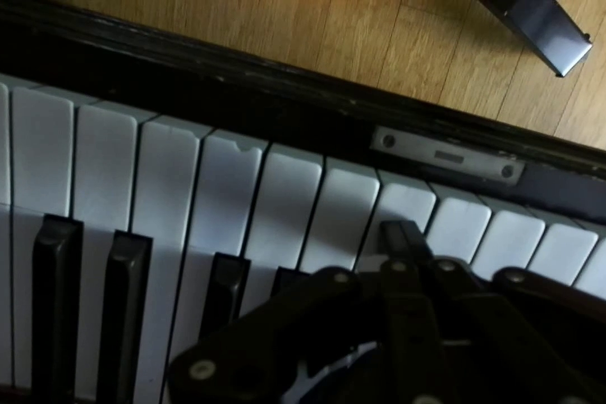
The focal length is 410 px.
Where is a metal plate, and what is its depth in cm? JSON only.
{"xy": [447, 156], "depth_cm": 17.9}
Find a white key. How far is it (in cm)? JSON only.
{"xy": [407, 201], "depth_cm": 16.5}
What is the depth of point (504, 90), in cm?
85.5
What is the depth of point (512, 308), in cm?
9.8
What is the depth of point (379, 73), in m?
0.837
